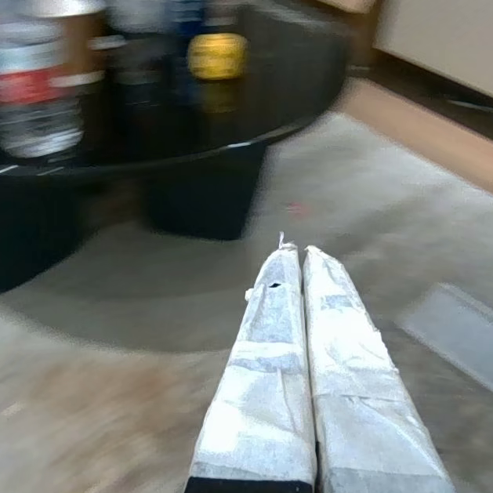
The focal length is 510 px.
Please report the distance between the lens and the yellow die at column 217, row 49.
27.5 in
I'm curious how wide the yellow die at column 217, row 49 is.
3.1 in
